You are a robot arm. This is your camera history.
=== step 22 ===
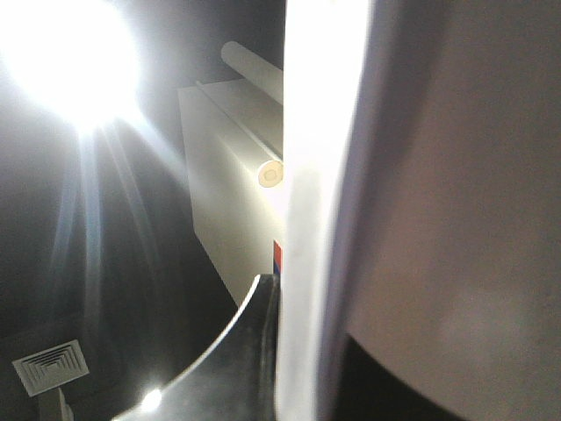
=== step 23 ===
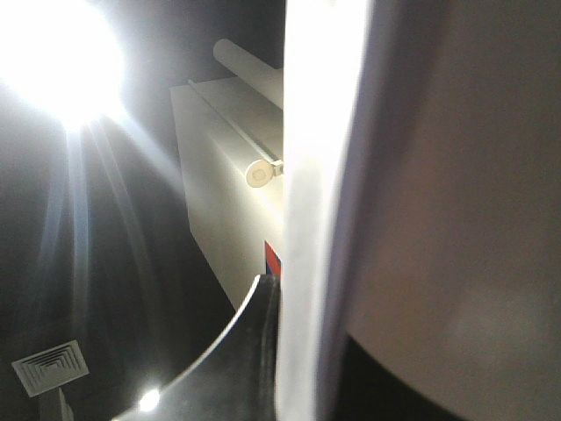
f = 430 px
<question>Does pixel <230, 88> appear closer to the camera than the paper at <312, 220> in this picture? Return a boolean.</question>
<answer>False</answer>
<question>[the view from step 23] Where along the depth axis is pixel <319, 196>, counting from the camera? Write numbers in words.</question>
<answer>Three inches.</answer>
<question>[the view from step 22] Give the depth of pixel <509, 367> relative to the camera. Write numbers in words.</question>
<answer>Five inches.</answer>
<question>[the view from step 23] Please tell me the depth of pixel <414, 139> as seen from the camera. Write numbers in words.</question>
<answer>Four inches.</answer>
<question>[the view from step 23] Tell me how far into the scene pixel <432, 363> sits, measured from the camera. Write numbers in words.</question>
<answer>Five inches.</answer>
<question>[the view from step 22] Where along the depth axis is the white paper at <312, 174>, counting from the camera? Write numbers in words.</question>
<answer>Four inches.</answer>
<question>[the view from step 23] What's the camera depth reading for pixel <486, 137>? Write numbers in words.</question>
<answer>Four inches.</answer>
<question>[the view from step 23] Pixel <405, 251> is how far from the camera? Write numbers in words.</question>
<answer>Five inches.</answer>
